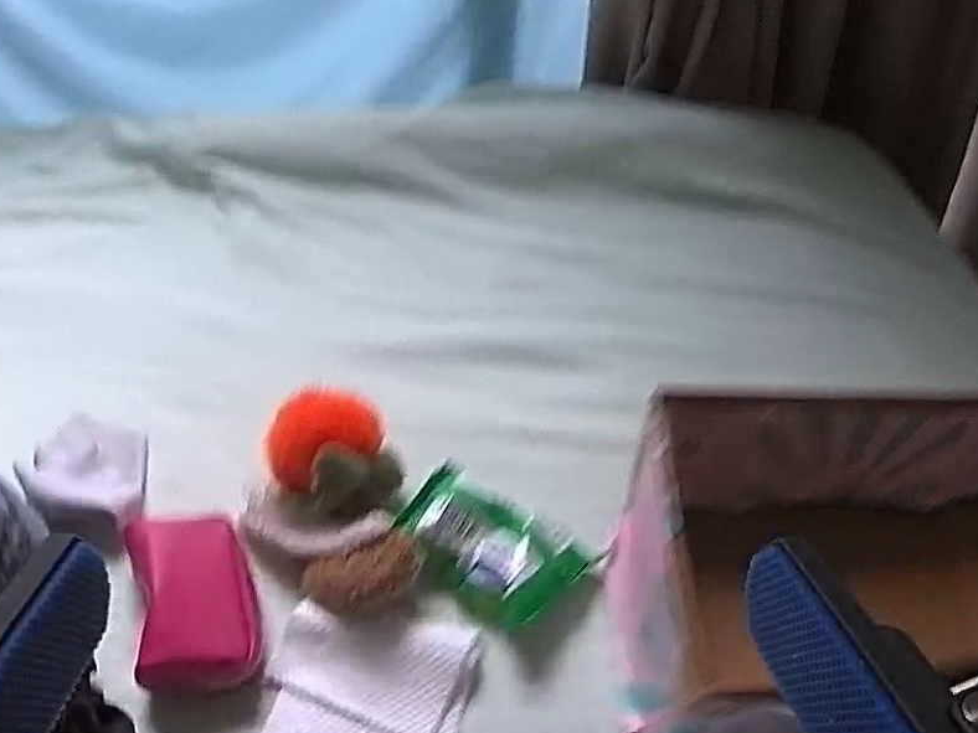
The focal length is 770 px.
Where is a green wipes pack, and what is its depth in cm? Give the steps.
Pixel: (498, 558)
Edge pixels: (456, 592), (521, 508)
Apparent size = √((521 - 456)² + (592 - 508)²) = 106 px
Real size ≈ 6.0 cm
Distance from the camera = focal length × real size / apparent size = 770 × 6.0 / 106 = 43.6 cm
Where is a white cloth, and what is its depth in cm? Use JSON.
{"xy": [360, 727], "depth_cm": 35.2}
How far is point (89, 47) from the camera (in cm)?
101.5
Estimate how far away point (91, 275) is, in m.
0.63
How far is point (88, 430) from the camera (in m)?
0.49
